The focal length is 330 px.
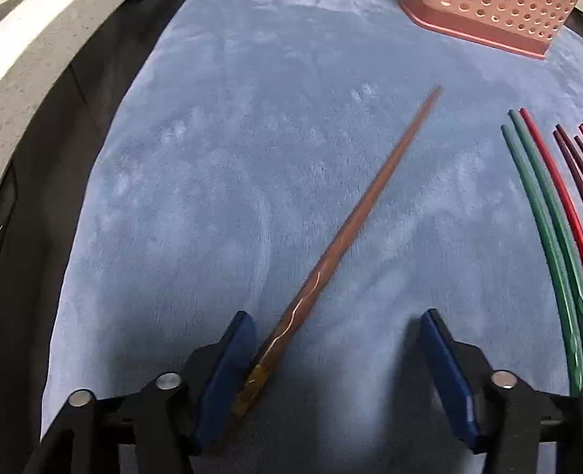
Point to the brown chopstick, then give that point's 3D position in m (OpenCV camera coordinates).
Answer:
(362, 209), at (0.032, -0.013, 0.145)

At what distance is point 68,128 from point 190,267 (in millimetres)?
179

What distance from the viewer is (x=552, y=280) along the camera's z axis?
0.133 m

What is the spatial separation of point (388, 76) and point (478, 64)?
0.340ft

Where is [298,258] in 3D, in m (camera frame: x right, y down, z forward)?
(0.003, 0.009, 0.133)

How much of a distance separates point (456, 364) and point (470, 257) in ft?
0.236

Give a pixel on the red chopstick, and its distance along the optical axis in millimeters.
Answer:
[582,246], 139 millimeters

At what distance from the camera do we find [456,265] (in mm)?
134

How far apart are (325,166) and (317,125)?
28mm

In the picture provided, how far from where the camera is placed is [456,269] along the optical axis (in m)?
0.134

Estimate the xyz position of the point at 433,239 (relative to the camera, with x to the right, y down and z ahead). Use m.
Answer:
(0.064, 0.001, 0.140)

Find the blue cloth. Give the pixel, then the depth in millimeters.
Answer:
[228, 182], 149 millimeters

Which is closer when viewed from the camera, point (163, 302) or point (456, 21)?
point (163, 302)

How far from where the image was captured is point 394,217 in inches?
5.66

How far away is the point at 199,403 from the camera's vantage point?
0.072 m

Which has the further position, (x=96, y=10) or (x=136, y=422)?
(x=96, y=10)

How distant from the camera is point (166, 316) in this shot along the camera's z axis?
12.1cm

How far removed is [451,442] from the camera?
3.94 inches

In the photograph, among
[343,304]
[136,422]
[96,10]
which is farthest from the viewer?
[96,10]

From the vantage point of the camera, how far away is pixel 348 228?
0.460 ft
